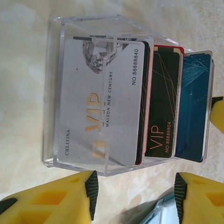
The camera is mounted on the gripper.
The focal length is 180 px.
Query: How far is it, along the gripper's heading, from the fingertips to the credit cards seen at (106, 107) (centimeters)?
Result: Around 4.9 centimeters forward.
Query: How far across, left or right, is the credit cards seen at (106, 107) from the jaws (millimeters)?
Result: Best guess: 21 millimeters left.
